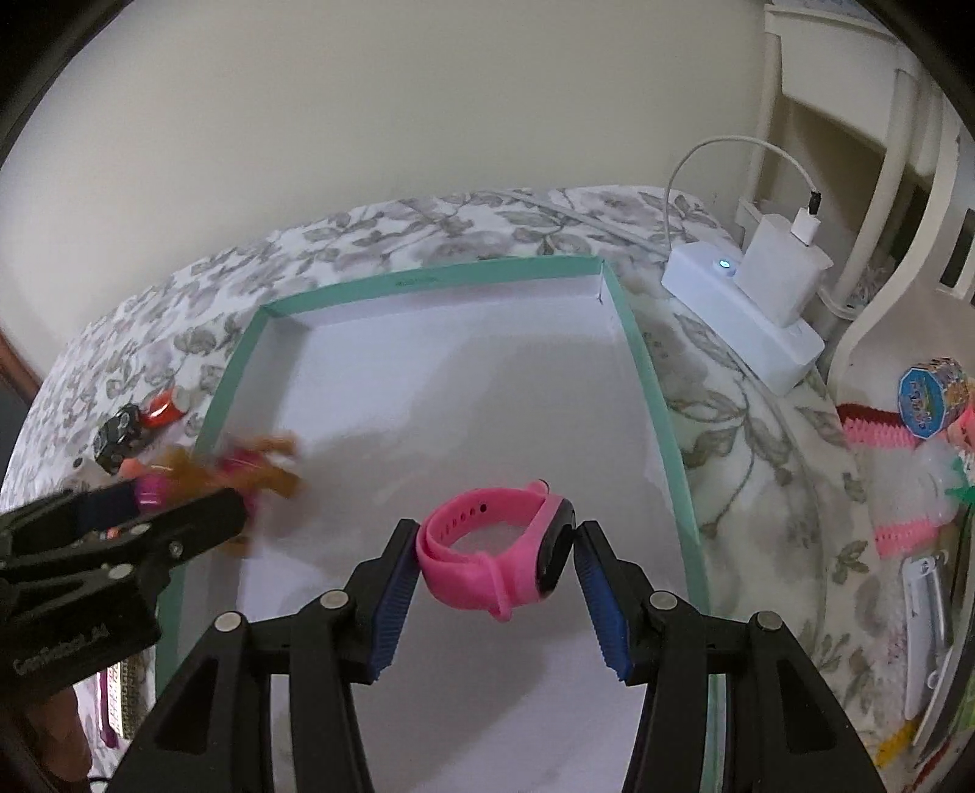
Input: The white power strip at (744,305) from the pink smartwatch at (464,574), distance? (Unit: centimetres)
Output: 21cm
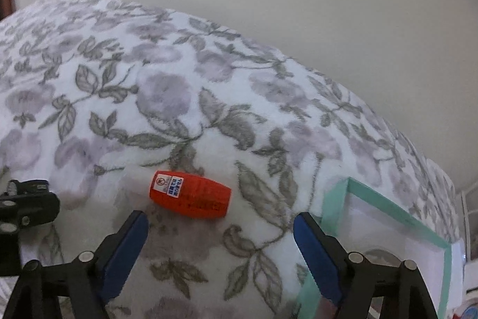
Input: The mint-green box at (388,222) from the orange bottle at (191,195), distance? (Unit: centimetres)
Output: 20cm
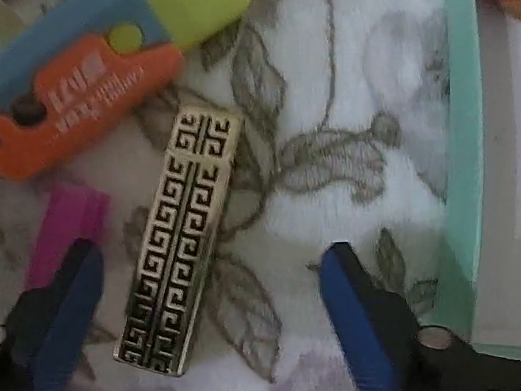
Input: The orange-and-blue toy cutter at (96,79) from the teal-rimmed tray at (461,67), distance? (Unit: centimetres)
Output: 11cm
